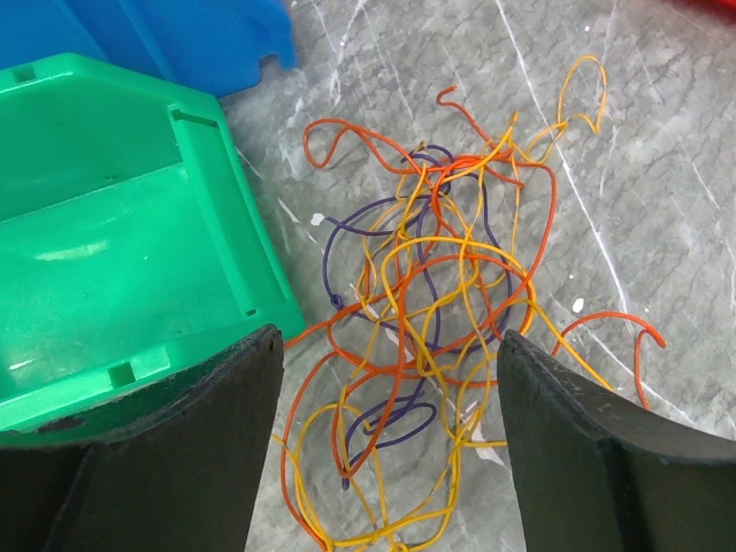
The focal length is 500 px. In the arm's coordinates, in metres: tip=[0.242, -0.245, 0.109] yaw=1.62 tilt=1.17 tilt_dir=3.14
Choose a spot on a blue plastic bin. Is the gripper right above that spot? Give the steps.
Blue plastic bin: pixel (197, 43)
Spot straight below the gripper: (374, 369)
Gap right in the image ~ -0.083 m
Gap up in the image ~ 0.131 m
Image right, in the arm's axes = (cos(yaw), sin(yaw)) = (cos(1.62), sin(1.62)) = (-0.049, 0.999)
Image up, in the arm's axes = (-sin(yaw), cos(yaw)) = (-0.999, -0.049)
Move = gap right * image right + gap up * image up = -0.083 * (-0.049, 0.999) + 0.131 * (-0.999, -0.049) = (-0.127, -0.089) m
New position = tip + move = (0.242, -0.245) + (-0.127, -0.089) = (0.115, -0.334) m
Length of the move = sqrt((-0.127)**2 + (-0.089)**2) = 0.155 m
Lined up (within 0.02 m)? 0.155 >= 0.02, so no
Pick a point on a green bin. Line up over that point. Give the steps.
Green bin: pixel (101, 265)
Spot straight below the gripper: (374, 369)
Gap right in the image ~ -0.132 m
Gap up in the image ~ 0.046 m
Image right, in the arm's axes = (cos(yaw), sin(yaw)) = (cos(1.62), sin(1.62)) = (-0.049, 0.999)
Image up, in the arm's axes = (-sin(yaw), cos(yaw)) = (-0.999, -0.049)
Move = gap right * image right + gap up * image up = -0.132 * (-0.049, 0.999) + 0.046 * (-0.999, -0.049) = (-0.039, -0.134) m
New position = tip + move = (0.242, -0.245) + (-0.039, -0.134) = (0.203, -0.379) m
Length of the move = sqrt((-0.039)**2 + (-0.134)**2) = 0.140 m
Lined up already (within 0.02 m)? 0.140 >= 0.02, so no
